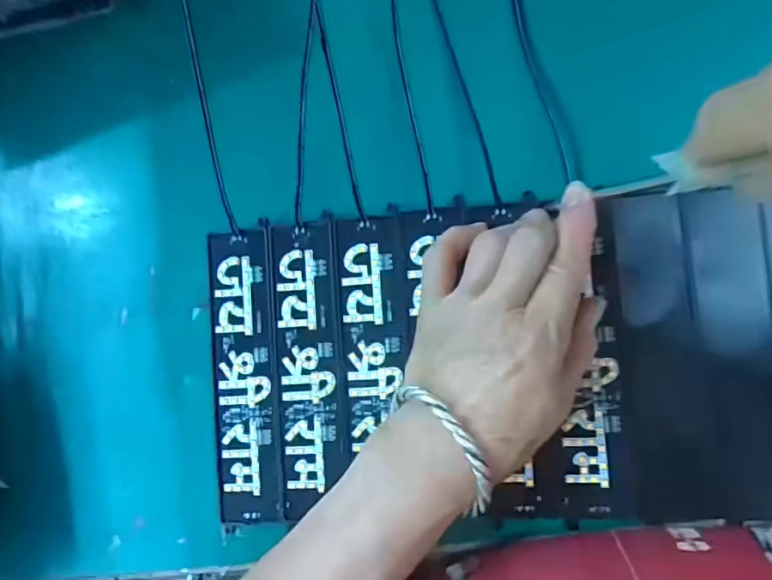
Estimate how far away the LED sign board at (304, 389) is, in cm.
30.0
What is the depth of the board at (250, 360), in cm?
30.5
